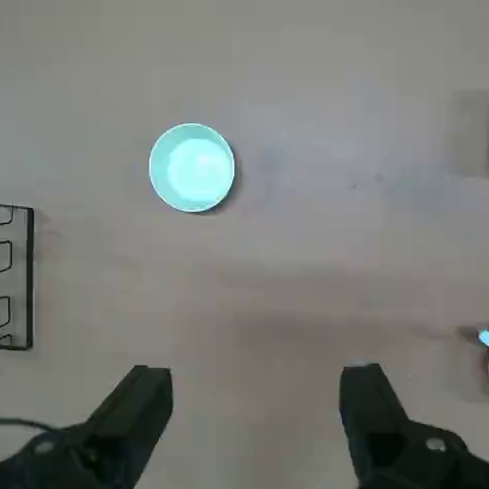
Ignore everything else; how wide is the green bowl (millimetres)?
The width of the green bowl is 119mm.
